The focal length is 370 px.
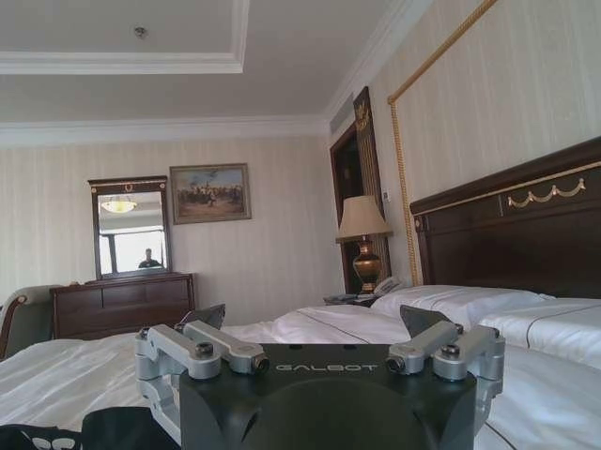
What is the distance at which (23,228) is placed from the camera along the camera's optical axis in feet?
11.33

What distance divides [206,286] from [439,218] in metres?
2.45

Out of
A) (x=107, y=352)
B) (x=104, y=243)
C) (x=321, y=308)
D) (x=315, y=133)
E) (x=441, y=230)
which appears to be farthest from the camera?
(x=315, y=133)

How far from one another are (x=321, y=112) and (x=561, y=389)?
3824 millimetres

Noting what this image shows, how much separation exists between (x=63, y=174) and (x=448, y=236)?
3.53 meters

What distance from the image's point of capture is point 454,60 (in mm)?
1910

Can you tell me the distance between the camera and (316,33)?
103.62 inches

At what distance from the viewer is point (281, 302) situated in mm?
3830

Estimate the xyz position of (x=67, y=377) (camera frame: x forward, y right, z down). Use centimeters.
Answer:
(107.7, -67.9, 44.3)

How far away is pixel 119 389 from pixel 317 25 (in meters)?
2.52

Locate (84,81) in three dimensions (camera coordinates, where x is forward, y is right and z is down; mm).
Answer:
(2884, -1677, -1165)

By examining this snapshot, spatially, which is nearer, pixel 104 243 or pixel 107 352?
pixel 107 352

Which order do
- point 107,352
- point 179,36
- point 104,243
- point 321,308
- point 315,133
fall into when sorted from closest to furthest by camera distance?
1. point 107,352
2. point 321,308
3. point 179,36
4. point 104,243
5. point 315,133

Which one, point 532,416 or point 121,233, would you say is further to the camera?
point 121,233

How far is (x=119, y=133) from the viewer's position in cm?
370.4

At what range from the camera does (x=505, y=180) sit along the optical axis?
1563mm

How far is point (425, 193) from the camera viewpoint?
2.28 metres

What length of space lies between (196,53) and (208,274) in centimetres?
203.5

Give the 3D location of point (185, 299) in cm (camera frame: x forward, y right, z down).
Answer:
(321.9, -97.5, 63.1)

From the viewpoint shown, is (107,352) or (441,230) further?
(441,230)

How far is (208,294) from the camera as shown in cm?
370.4

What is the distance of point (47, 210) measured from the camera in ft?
11.51

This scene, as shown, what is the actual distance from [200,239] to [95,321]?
1.19 meters
